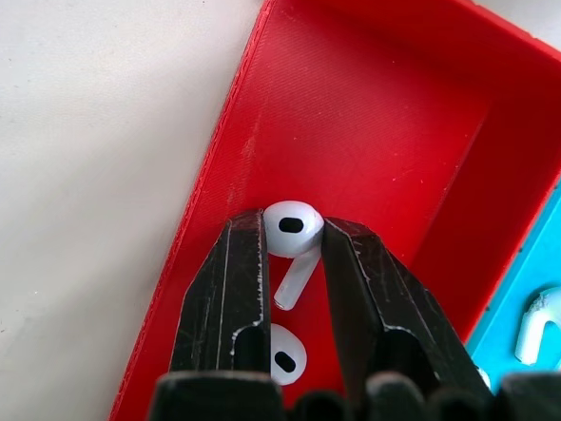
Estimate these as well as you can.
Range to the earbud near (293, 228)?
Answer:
0.092 m
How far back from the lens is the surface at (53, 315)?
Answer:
0.100 m
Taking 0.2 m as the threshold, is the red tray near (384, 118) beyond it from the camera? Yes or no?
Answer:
no
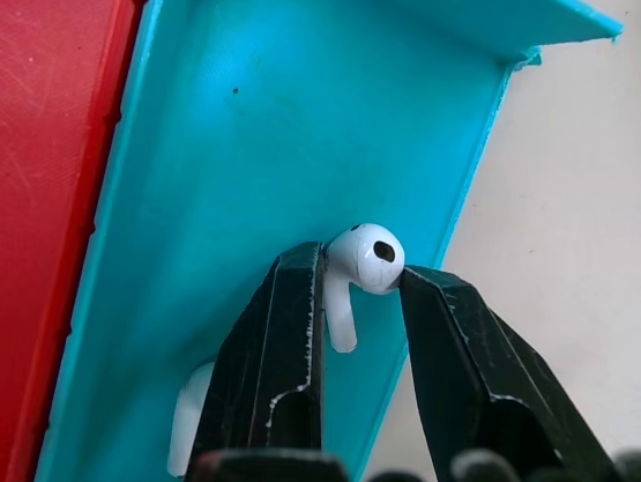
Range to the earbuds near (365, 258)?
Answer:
0.090 m
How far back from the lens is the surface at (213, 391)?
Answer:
0.061 m
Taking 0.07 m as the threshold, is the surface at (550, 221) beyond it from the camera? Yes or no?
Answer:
yes
